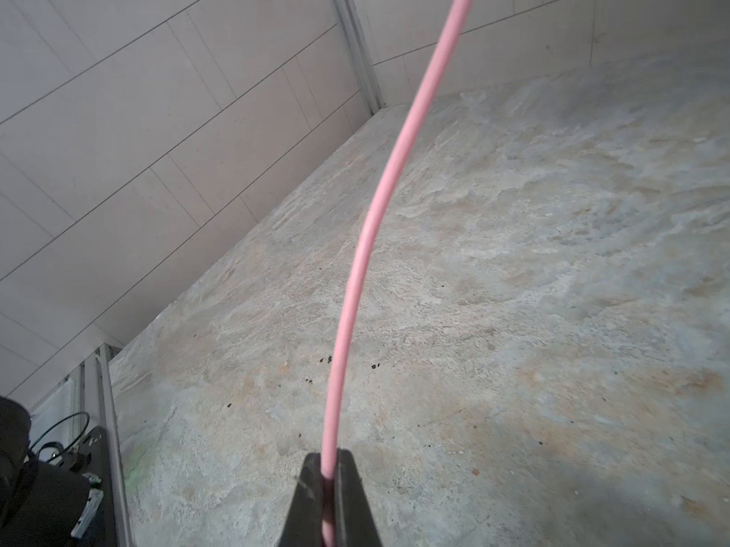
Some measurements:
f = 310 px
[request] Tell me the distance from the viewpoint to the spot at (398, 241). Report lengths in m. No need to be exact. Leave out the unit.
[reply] 0.36
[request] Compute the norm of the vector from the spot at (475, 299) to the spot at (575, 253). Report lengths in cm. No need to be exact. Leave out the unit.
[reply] 8
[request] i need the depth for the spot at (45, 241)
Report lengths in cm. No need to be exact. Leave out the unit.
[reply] 41
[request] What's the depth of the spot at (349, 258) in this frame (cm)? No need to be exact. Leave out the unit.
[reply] 38
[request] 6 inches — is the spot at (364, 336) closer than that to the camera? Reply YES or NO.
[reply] NO
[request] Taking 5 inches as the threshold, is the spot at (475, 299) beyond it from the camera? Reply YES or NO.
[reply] YES
